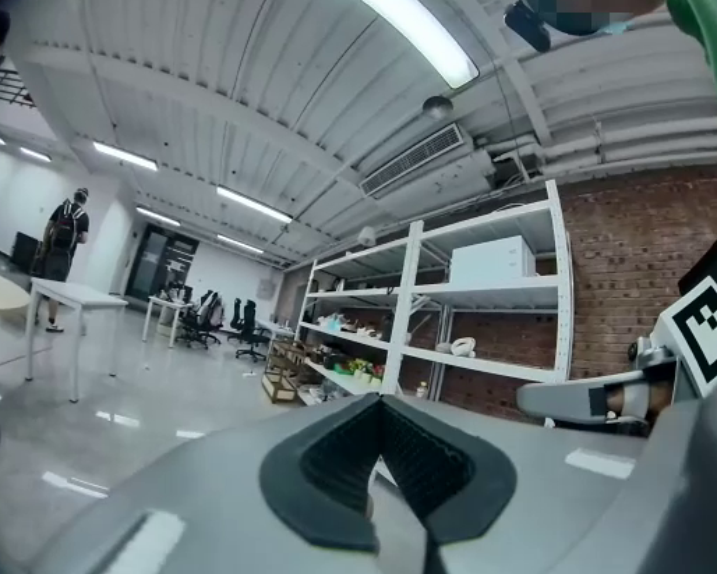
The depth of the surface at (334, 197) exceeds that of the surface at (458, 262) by 1.83 metres.
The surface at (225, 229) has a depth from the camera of 4.83 metres.
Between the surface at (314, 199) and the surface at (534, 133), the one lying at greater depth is the surface at (314, 199).
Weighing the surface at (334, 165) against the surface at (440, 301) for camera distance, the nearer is the surface at (440, 301).
